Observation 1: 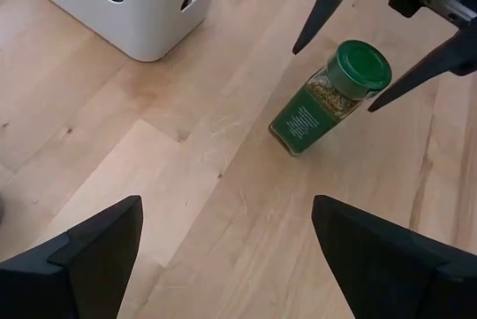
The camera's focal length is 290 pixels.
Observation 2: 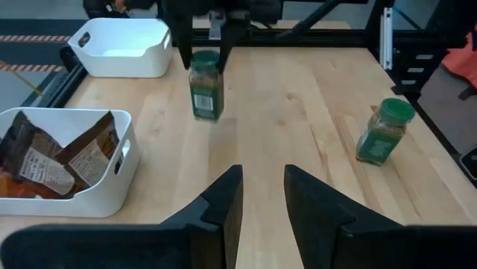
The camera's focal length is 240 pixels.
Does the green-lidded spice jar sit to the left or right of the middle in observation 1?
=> right
